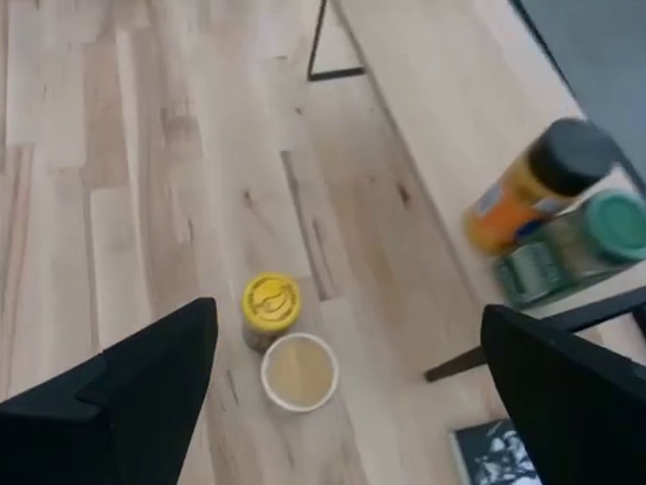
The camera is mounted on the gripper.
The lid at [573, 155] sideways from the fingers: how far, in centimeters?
right by 14.2 centimeters
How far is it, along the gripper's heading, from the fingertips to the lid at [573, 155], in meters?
0.161 meters
